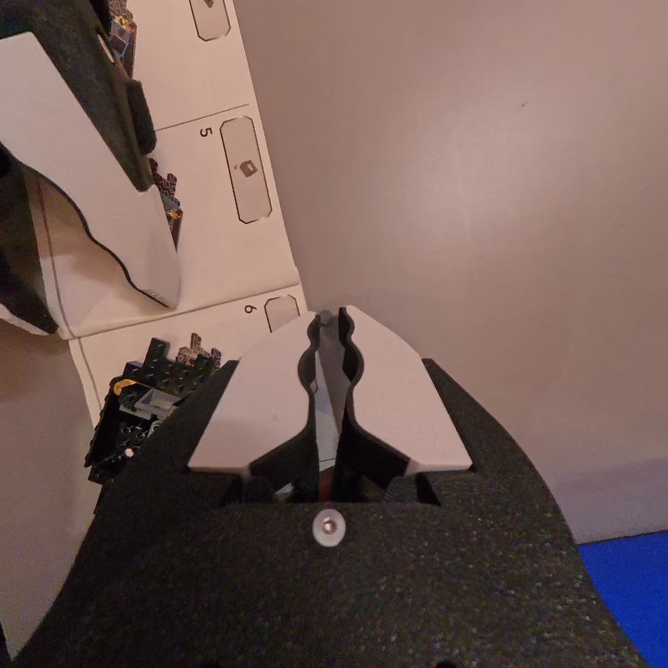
> distance from camera to the point at [85, 523], in meters? No need to be exact.
0.16
> distance from camera to the point at [6, 88], in meters? No need to be exact.
0.08
> distance from camera to the point at [592, 317], in meters? No need to be exact.
0.15
> distance from camera to the point at [98, 482], in meters? No need to be exact.
0.14
